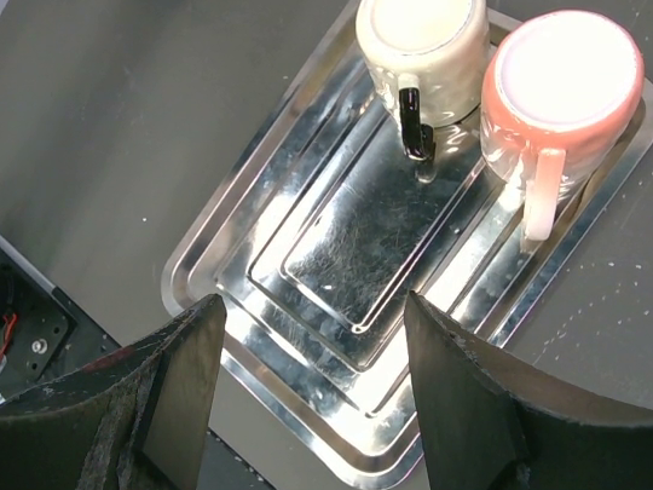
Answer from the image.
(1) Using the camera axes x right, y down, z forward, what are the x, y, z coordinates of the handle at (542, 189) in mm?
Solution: [126, -30, 275]
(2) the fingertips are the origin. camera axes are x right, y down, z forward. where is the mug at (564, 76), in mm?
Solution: [134, -110, 108]
